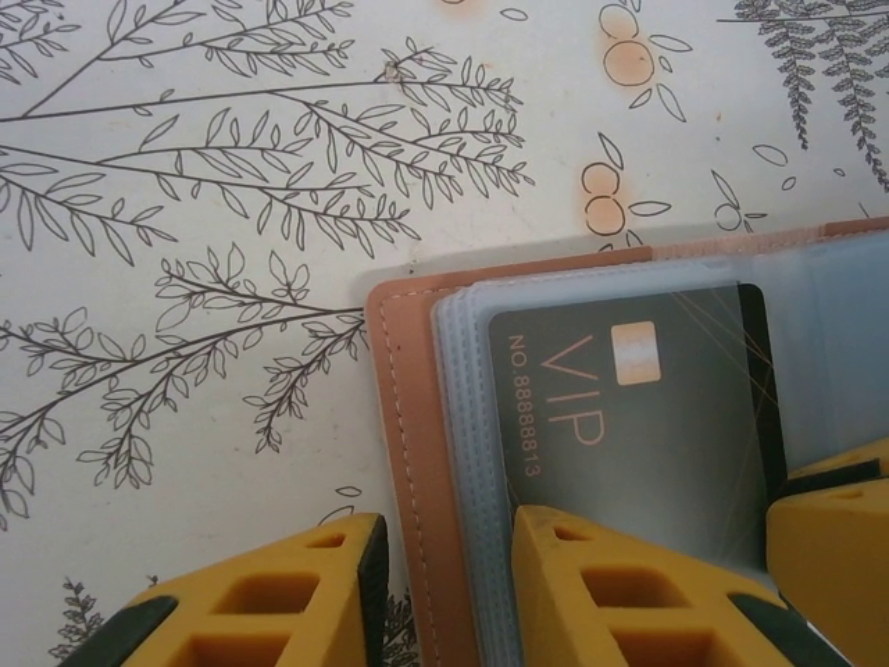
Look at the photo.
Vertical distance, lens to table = 10 centimeters
